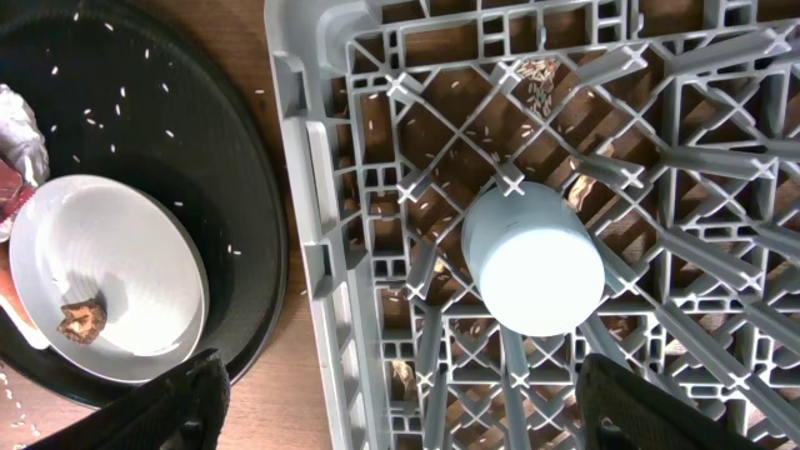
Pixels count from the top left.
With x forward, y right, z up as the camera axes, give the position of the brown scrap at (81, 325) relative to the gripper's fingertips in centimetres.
[25.9, -27.7, -5.5]
